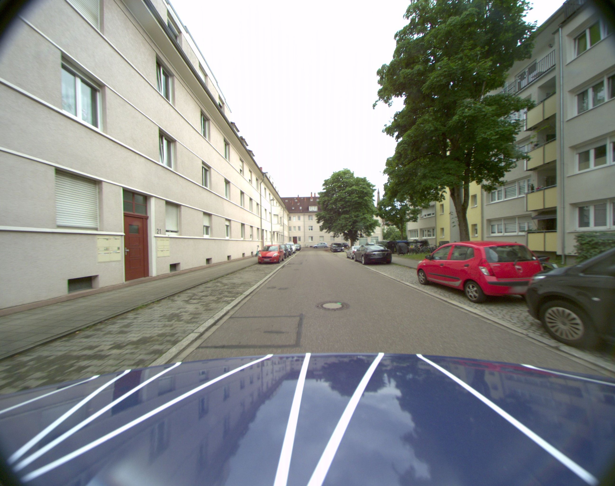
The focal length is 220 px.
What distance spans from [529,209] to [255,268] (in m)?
18.9

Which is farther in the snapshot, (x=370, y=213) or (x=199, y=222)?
(x=370, y=213)

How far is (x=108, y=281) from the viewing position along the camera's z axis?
6.68 meters

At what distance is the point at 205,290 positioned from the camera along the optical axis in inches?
313

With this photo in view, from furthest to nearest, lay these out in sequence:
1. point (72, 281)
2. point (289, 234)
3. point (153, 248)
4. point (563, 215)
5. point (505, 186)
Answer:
point (289, 234), point (505, 186), point (563, 215), point (153, 248), point (72, 281)

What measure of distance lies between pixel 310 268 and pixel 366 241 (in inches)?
2049

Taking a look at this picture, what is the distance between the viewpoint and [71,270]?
18.5 feet

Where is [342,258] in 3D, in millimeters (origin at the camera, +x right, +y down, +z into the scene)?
(3549, 1397, 22775)

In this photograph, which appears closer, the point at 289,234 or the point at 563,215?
the point at 563,215

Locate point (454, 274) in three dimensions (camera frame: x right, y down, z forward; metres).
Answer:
(4.07, 0.81, 6.03)

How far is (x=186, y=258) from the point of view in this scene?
10.8m

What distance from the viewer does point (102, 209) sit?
21.4ft

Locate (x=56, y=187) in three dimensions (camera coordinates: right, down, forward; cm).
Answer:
(-639, -147, 546)

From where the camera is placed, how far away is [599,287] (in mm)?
2863

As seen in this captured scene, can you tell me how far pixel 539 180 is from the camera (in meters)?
14.5

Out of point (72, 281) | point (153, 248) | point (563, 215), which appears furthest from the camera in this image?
point (563, 215)

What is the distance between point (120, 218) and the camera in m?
7.24

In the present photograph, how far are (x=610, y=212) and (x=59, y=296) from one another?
19988 mm

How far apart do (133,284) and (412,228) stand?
3317 cm

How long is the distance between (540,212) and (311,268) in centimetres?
1573

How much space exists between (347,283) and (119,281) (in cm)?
792

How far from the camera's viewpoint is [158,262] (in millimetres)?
8908

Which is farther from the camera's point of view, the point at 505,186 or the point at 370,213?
the point at 370,213
